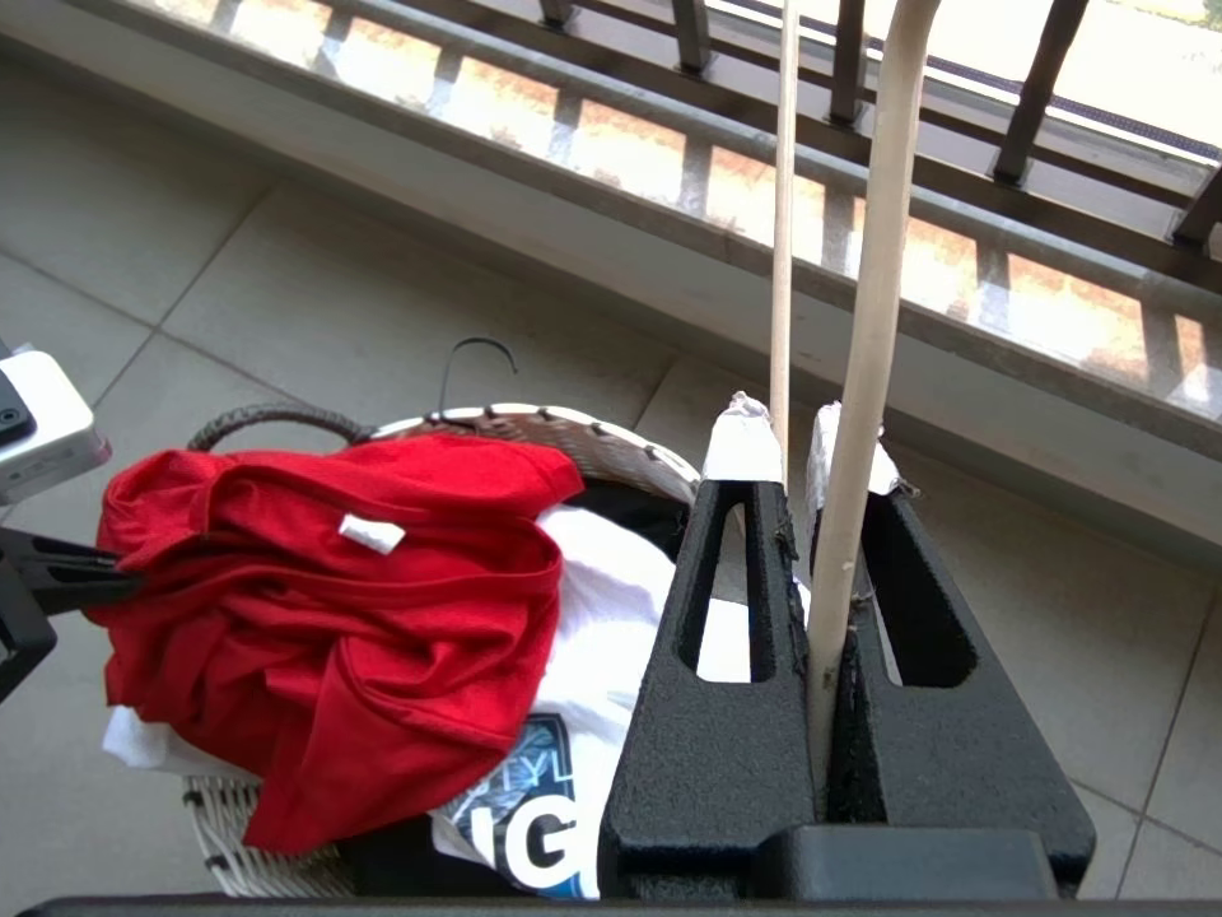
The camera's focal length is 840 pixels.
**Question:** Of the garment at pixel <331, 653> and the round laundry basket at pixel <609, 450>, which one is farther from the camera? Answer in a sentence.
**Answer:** Depth comparison of the round laundry basket at pixel <609, 450> and the garment at pixel <331, 653>: the farther is the round laundry basket.

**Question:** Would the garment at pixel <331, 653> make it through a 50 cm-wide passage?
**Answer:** Yes

